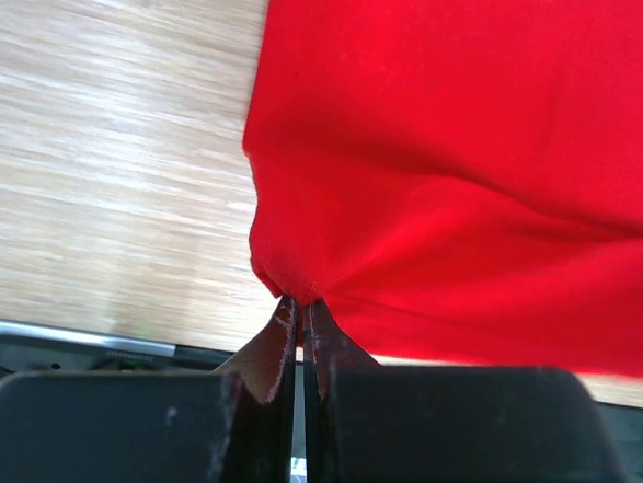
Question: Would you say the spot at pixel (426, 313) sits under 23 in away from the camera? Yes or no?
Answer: Yes.

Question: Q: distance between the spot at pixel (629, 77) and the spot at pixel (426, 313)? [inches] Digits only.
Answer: 7.5

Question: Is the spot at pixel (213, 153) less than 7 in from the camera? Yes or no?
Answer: No.

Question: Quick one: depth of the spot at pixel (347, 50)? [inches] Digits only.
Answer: 9.4

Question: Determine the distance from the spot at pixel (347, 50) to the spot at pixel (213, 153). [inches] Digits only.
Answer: 3.9

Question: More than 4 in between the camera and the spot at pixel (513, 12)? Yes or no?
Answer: Yes.

